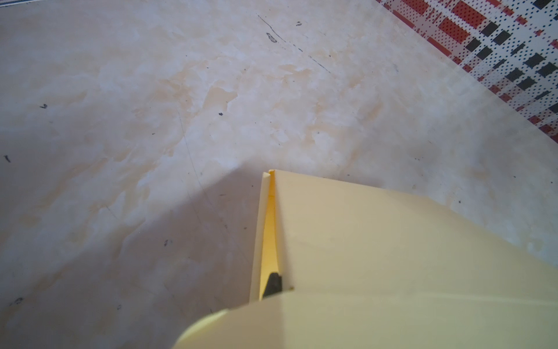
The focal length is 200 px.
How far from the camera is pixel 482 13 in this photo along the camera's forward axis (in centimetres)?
43.2

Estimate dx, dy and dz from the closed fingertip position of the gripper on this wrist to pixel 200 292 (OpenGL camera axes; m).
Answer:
(-0.058, -0.029, -0.044)

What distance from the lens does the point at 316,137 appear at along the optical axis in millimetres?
234

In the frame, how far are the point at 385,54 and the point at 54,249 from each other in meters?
0.498

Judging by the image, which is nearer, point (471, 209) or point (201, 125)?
point (201, 125)

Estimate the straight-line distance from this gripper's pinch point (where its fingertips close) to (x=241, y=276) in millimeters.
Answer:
68

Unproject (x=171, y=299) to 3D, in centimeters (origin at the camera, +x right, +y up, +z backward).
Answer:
(-7.5, -8.1, -13.3)

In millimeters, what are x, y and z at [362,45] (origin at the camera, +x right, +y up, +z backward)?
(150, 221, -366)

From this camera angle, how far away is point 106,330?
11.9 cm

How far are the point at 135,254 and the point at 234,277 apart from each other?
2.82 inches

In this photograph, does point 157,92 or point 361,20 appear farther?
point 361,20

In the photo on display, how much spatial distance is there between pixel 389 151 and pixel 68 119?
33.6 cm

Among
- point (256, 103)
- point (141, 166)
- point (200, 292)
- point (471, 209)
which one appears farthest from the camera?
point (471, 209)

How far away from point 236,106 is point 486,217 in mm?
342

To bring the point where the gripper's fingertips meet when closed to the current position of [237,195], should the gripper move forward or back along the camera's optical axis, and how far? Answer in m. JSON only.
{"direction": "forward", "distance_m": 0.082}

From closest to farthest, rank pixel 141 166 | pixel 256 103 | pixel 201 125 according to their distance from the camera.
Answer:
1. pixel 141 166
2. pixel 201 125
3. pixel 256 103

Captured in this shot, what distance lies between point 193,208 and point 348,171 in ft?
0.538

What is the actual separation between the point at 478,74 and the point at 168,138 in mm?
699

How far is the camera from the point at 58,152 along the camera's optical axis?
0.153 meters

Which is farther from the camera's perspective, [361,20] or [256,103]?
[361,20]

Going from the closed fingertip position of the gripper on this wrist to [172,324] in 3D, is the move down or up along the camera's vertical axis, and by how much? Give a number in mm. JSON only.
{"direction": "down", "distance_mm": 43}

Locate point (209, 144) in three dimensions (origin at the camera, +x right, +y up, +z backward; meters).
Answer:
(-0.071, 0.025, -0.191)

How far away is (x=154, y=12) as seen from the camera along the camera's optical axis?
0.251m

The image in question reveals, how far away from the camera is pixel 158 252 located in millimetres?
143

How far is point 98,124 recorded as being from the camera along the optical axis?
17.1cm

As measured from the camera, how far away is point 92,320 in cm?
11.9

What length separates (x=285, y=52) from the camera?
0.291 m
